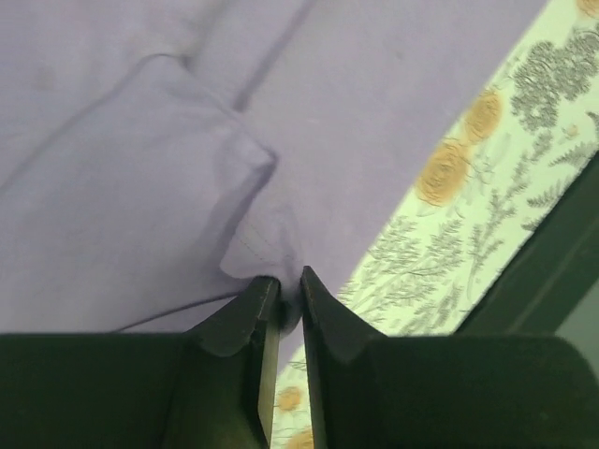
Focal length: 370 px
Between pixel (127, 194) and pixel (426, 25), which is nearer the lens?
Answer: pixel (127, 194)
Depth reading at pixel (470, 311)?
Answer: 28.6 cm
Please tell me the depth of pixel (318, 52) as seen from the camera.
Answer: 16.6 cm
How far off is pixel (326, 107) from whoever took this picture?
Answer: 17.7 cm
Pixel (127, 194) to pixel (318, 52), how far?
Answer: 10.5 cm
